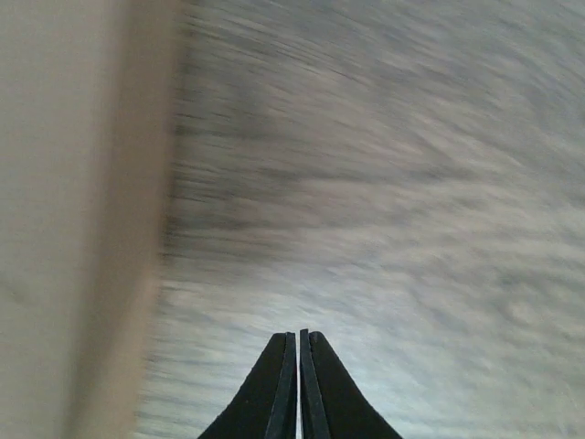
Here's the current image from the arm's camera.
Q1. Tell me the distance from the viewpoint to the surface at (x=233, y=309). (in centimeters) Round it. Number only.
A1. 14

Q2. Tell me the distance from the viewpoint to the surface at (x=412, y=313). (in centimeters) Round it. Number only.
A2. 15

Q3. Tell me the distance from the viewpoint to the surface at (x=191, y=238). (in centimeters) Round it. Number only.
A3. 13

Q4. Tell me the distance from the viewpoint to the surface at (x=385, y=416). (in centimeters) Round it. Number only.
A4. 15

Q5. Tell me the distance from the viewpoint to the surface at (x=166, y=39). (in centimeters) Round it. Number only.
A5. 12

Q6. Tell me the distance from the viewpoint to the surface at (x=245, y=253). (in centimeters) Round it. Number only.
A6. 14

